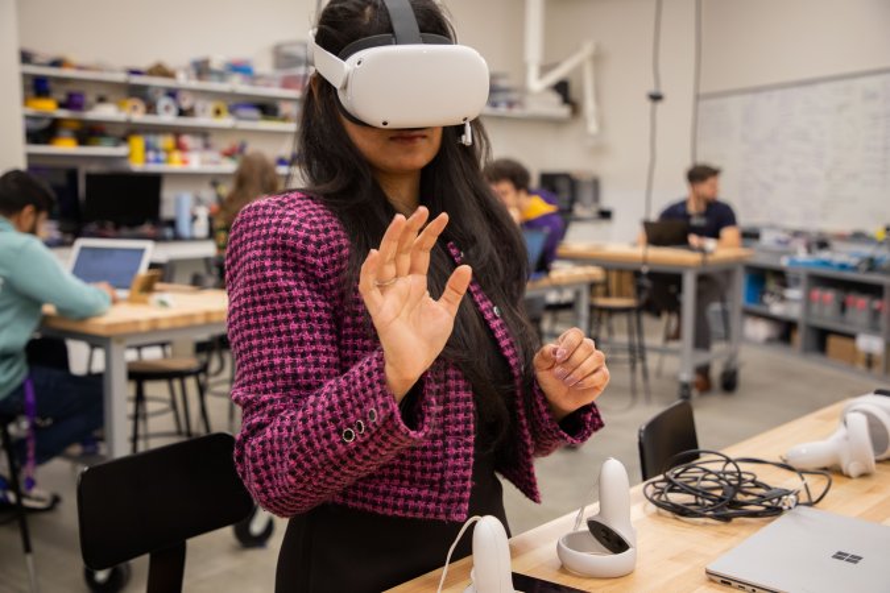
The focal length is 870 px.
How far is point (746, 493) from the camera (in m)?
1.39
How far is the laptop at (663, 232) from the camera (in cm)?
527.3
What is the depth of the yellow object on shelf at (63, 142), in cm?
546.1
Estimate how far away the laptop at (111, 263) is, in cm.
358.8
